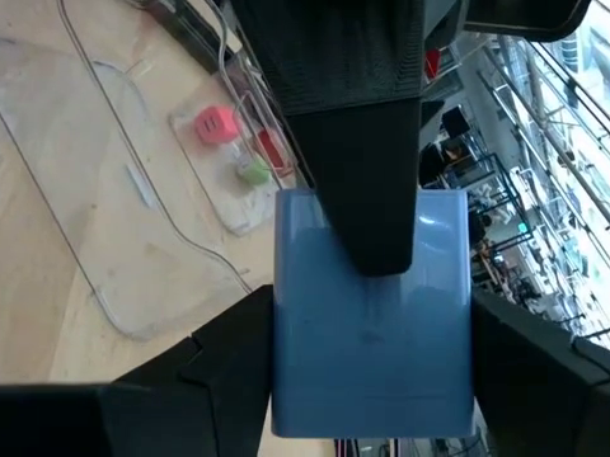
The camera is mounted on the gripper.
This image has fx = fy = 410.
Input: distance from camera to the spot at pixel (370, 323)?
Output: 88 mm.
Input: distance from camera to the spot at pixel (580, 220)?
Output: 4231 mm.
Input: distance from camera to the spot at pixel (209, 145)?
Output: 445 mm.
Input: distance from camera to the spot at pixel (310, 305)?
Output: 89 mm.
Input: distance from camera to the spot at pixel (407, 434)?
Output: 86 mm.
